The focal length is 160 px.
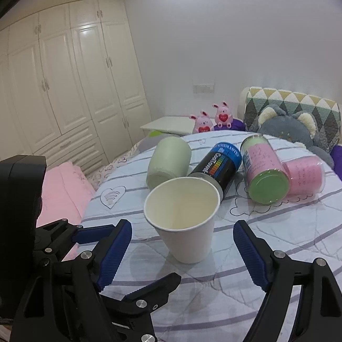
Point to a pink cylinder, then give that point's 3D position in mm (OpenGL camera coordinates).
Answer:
(306, 173), at (203, -1, -183)

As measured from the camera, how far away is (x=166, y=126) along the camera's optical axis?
150.8 cm

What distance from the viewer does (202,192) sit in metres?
0.167

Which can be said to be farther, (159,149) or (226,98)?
(226,98)

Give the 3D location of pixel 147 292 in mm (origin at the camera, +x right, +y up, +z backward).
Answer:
(-17, -80, -84)

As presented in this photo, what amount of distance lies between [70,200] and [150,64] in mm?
1671

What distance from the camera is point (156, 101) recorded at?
1879mm

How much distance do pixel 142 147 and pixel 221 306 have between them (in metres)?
1.312

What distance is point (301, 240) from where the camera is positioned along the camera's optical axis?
0.473ft

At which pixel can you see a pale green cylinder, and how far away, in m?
(169, 163), 0.271 m

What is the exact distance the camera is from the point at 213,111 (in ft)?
4.565

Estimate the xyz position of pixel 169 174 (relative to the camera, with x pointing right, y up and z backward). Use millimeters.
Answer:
(-2, -6, -255)

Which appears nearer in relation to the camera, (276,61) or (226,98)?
(276,61)

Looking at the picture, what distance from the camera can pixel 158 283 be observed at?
3.80 inches

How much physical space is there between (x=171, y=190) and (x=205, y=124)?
65.1 cm

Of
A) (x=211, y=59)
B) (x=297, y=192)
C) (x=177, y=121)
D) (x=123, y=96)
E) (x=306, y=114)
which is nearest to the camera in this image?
(x=297, y=192)

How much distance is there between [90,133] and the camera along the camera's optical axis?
162.8 cm

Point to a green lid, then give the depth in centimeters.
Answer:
(263, 173), 19.3 centimeters

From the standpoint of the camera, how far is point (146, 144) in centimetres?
134.4

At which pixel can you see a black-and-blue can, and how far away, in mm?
[216,166], 235 mm

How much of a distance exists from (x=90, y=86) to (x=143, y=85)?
2.310 ft
